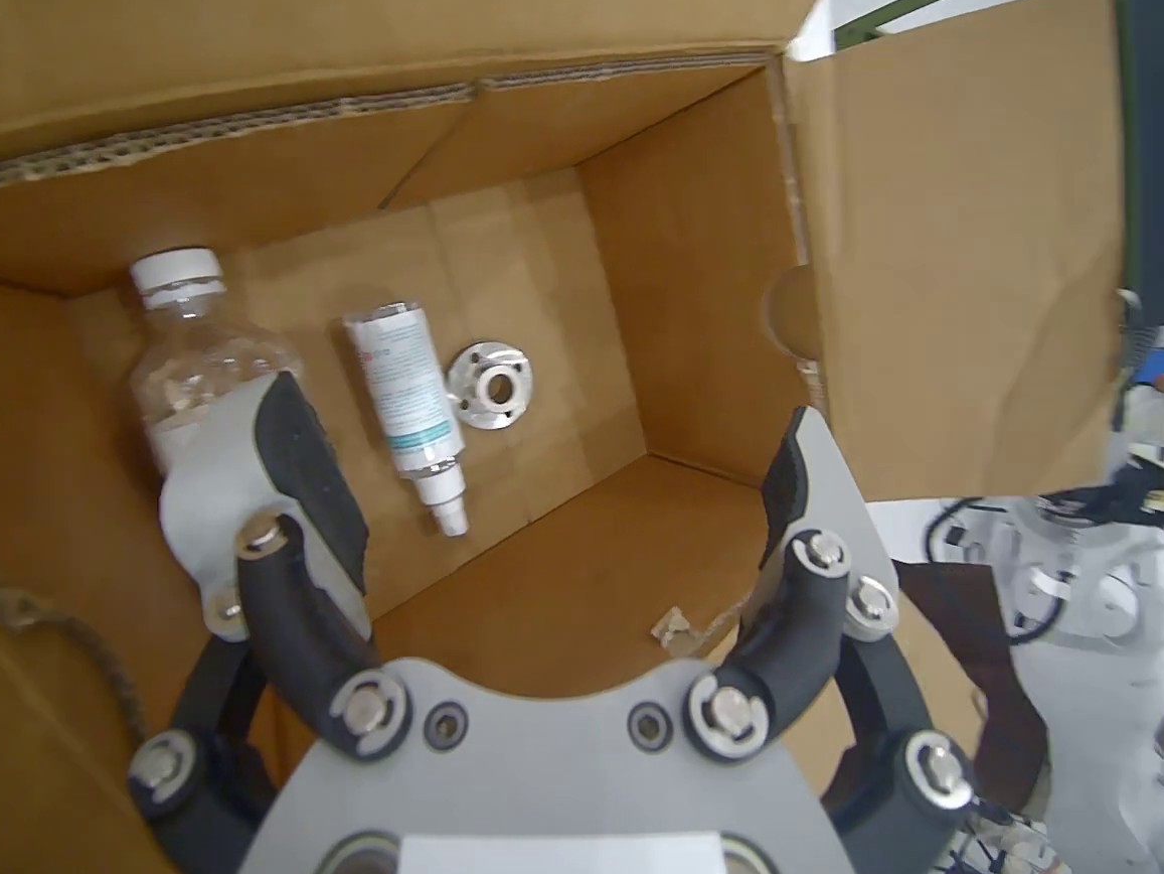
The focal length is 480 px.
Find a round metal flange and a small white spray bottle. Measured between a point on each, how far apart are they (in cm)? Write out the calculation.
Round metal flange: pixel (492, 387), depth ≈ 31.3 cm
Small white spray bottle: pixel (408, 399), depth ≈ 25.6 cm
Difference across the image ≈ 3.8 cm
Depth difference = 31.3 − 25.6 = 5.7 cm
Total distance = √(difference across the image² + depth difference²) = √(3.8² + 5.7²) = 6.9 cm
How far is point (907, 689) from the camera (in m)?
0.069
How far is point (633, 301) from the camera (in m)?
0.340
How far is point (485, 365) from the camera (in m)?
0.302
